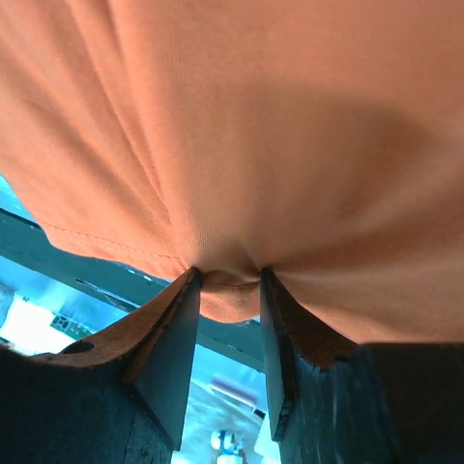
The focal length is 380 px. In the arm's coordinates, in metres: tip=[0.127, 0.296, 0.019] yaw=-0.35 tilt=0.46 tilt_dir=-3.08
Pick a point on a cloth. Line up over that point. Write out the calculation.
Cloth: pixel (347, 145)
Where the gripper would land: (231, 273)
Offset right in the image ≈ 0.026 m
Offset up in the image ≈ 0.066 m
Image right, in the arm's axes = (cos(yaw), sin(yaw)) = (cos(-0.35), sin(-0.35)) = (0.939, -0.343)
Image up, in the arm's axes = (-sin(yaw), cos(yaw)) = (0.343, 0.939)
Move = offset right × image right + offset up × image up = 0.026 × (0.939, -0.343) + 0.066 × (0.343, 0.939) = (0.047, 0.053) m
Goal = tip + move = (0.127, 0.296) + (0.047, 0.053) = (0.174, 0.349) m
Distance to move = √(0.047² + 0.053²) = 0.071 m
Lined up already (within 0.02 m)? 0.071 ≥ 0.02, so no
